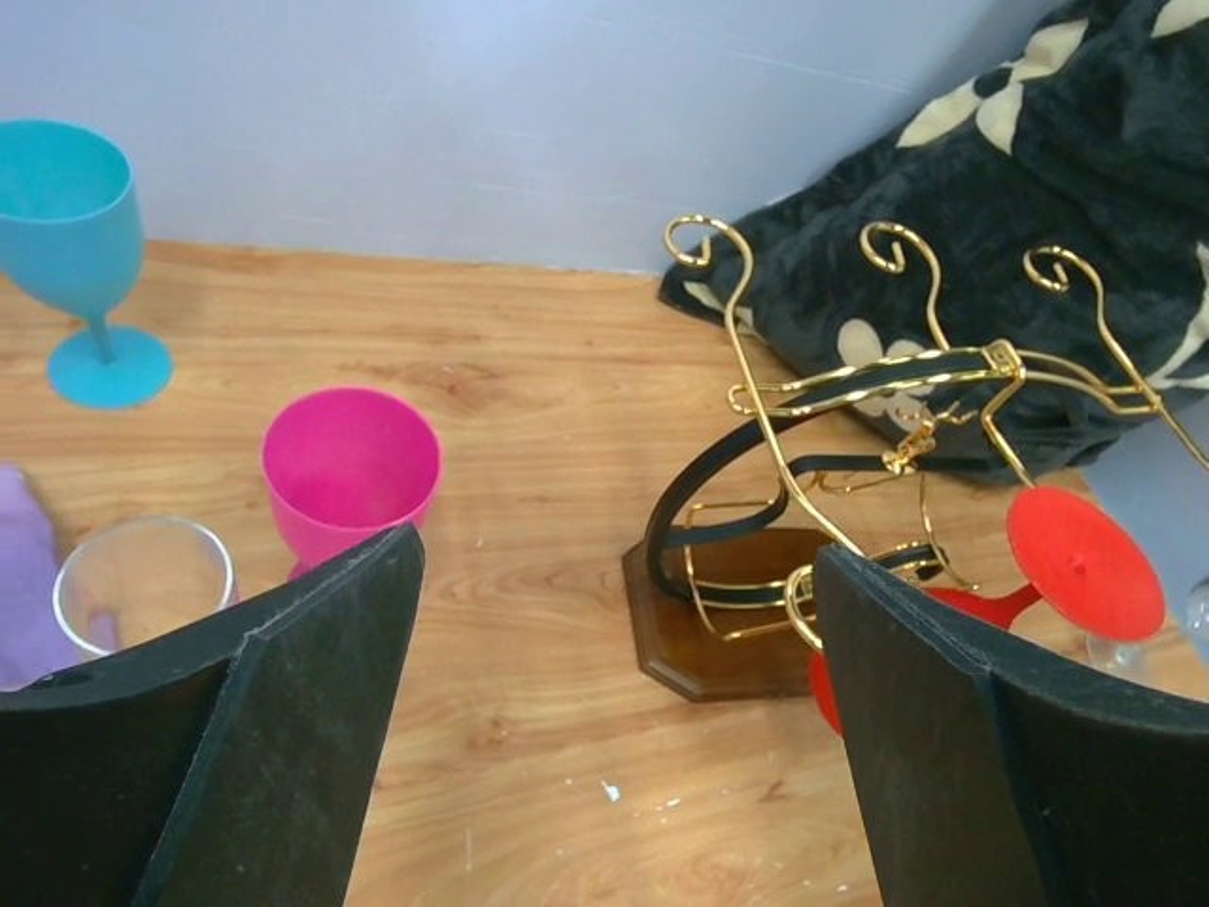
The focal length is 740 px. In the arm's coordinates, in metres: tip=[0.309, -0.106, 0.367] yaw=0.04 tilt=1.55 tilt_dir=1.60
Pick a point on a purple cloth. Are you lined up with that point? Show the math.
Purple cloth: pixel (34, 647)
Where the gripper would land if it went straight down: (426, 861)
Gap right in the picture: about -0.227 m
Gap up in the picture: about 0.080 m
Picture right, in the arm's axes = (cos(yaw), sin(yaw)) = (cos(0.04), sin(0.04)) = (0.999, 0.040)
Picture up, in the arm's axes = (-sin(yaw), cos(yaw)) = (-0.040, 0.999)
Move = gap right * picture right + gap up * picture up = -0.227 * (0.999, 0.040) + 0.080 * (-0.040, 0.999) = (-0.230, 0.071) m
New position = tip + move = (0.309, -0.106) + (-0.230, 0.071) = (0.079, -0.035) m
Distance to move = sqrt((-0.230)^2 + 0.071^2) = 0.241 m
Lined up (within 0.02 m)? 0.241 >= 0.02, so no
